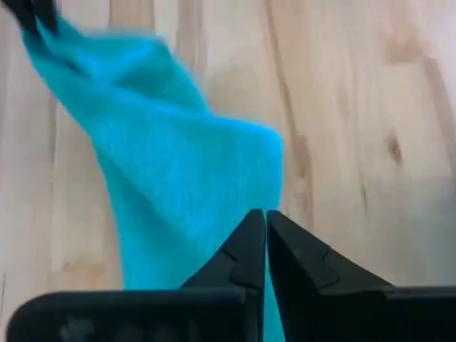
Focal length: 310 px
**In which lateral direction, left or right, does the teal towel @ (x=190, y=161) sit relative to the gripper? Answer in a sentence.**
For the teal towel, it's left.

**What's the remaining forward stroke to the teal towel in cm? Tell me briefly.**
Around 10.5 centimeters forward.

